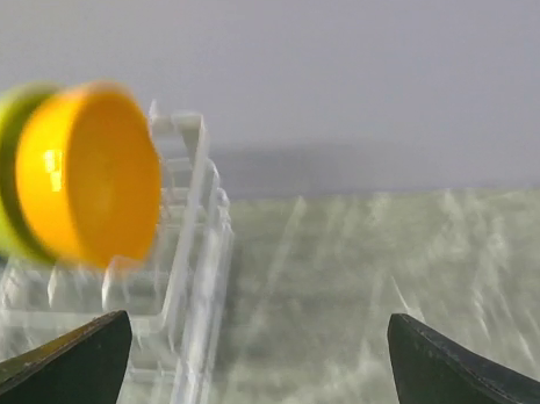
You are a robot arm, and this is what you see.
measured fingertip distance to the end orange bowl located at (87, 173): 14.8 cm
